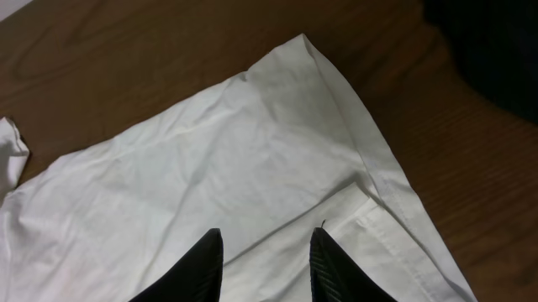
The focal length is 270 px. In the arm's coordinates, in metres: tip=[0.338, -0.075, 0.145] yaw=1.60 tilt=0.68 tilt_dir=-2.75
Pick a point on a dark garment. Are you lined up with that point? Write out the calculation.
Dark garment: pixel (488, 28)
Where the gripper would land, going straight down: (315, 223)
Offset right in the image ≈ 0.137 m
Offset up in the image ≈ 0.145 m
Image right, in the arm's axes = (cos(yaw), sin(yaw)) = (cos(1.60), sin(1.60)) = (-0.029, 1.000)
Image up, in the arm's axes = (-sin(yaw), cos(yaw)) = (-1.000, -0.029)
Move = offset right × image right + offset up × image up = 0.137 × (-0.029, 1.000) + 0.145 × (-1.000, -0.029) = (-0.149, 0.133) m
New position = tip + move = (0.338, -0.075) + (-0.149, 0.133) = (0.189, 0.058) m
Distance to move = √((-0.149)² + 0.133²) = 0.200 m
Lined up (within 0.02 m)? 0.200 ≥ 0.02, so no
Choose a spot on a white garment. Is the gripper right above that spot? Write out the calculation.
White garment: pixel (253, 150)
Where the gripper would land, going straight down: (315, 223)
Offset right in the image ≈ -0.057 m
Offset up in the image ≈ 0.068 m
Image right, in the arm's axes = (cos(yaw), sin(yaw)) = (cos(1.60), sin(1.60)) = (-0.029, 1.000)
Image up, in the arm's axes = (-sin(yaw), cos(yaw)) = (-1.000, -0.029)
Move = offset right × image right + offset up × image up = -0.057 × (-0.029, 1.000) + 0.068 × (-1.000, -0.029) = (-0.066, -0.059) m
New position = tip + move = (0.338, -0.075) + (-0.066, -0.059) = (0.272, -0.134) m
Distance to move = √((-0.066)² + (-0.059)²) = 0.089 m
Lined up (within 0.02 m)? 0.089 ≥ 0.02, so no
